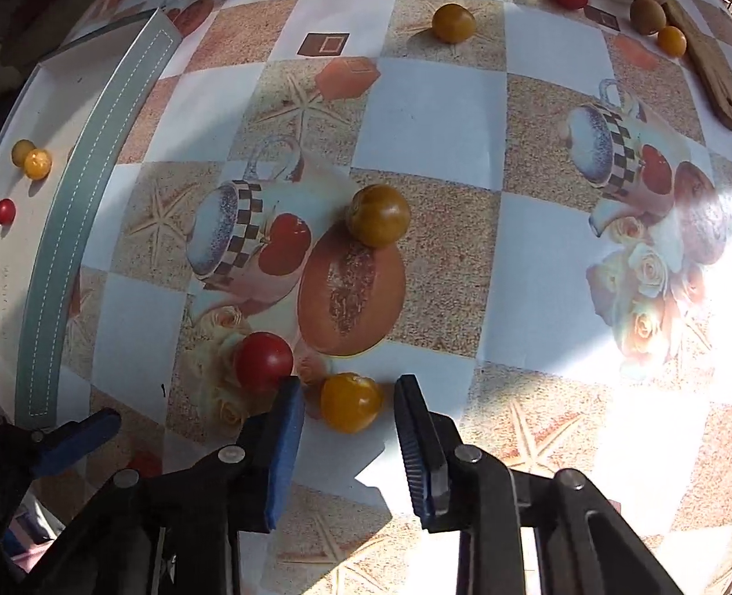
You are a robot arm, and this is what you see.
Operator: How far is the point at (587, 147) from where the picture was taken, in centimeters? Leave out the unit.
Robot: 12.6
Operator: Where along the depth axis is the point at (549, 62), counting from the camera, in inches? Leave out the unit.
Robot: 5.2
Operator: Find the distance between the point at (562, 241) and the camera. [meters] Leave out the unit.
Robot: 0.124
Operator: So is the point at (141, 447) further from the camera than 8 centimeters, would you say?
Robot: yes
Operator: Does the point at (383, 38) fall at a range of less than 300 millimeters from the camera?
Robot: yes
